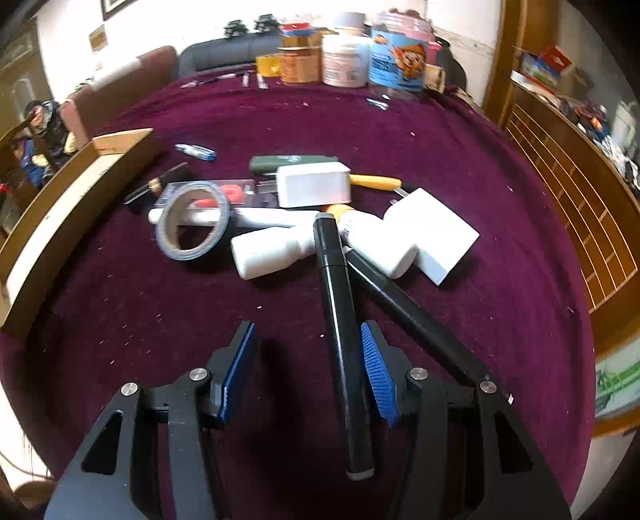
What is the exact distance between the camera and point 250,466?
0.090 meters

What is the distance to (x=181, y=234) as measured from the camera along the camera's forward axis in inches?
6.89

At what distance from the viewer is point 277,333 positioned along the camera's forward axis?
0.132 metres

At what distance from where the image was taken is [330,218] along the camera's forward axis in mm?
146

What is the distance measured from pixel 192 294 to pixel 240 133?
0.705 feet

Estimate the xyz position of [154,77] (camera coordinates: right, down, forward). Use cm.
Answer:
(-101.7, -123.4, 104.6)

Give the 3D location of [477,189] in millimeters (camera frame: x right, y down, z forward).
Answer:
(174, -75, 201)

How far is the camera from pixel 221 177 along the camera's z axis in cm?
21.4

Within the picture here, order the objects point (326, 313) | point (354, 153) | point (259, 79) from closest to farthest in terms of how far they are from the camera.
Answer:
point (326, 313), point (354, 153), point (259, 79)

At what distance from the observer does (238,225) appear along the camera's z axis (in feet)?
0.549

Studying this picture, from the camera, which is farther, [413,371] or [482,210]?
[482,210]

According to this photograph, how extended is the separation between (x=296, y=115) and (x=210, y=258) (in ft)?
0.773

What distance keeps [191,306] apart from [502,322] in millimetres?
206

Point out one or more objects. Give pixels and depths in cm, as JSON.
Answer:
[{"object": "black tape roll", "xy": [191, 228], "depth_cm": 17.8}]

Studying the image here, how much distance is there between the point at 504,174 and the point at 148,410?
36.9 cm

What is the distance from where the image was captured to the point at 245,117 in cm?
29.5

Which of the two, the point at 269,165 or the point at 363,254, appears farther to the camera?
the point at 269,165

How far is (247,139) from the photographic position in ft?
0.834
